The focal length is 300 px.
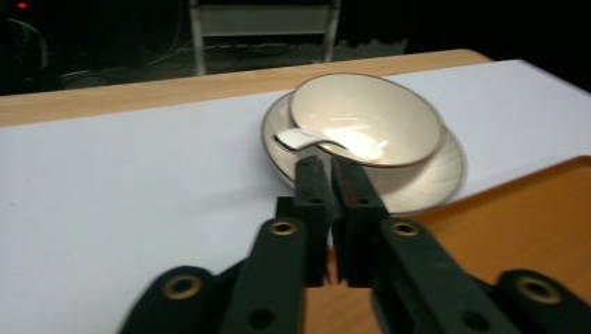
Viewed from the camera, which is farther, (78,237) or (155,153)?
(155,153)

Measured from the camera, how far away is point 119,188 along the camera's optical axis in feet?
0.779

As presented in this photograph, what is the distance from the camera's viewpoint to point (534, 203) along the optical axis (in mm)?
273

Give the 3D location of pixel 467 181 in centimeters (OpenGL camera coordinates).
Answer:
(16.5, -1.4, -28.9)

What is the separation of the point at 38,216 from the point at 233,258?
141 millimetres

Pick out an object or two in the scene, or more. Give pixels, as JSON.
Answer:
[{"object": "plate", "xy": [425, 183]}]

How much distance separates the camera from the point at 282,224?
73 millimetres

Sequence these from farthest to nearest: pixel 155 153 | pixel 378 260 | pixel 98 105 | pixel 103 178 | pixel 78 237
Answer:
pixel 98 105 → pixel 155 153 → pixel 103 178 → pixel 78 237 → pixel 378 260

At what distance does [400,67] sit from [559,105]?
0.232 m

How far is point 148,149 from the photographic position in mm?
274

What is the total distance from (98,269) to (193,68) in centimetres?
152.0

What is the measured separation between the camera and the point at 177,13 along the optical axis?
144.7cm

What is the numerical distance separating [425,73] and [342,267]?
1.504 ft

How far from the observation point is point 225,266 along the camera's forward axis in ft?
0.661

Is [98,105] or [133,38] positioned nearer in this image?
[98,105]

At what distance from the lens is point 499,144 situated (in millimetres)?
343

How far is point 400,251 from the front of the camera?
0.063 meters

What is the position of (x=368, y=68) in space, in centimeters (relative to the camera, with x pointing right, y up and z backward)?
(12.0, 16.3, -49.9)
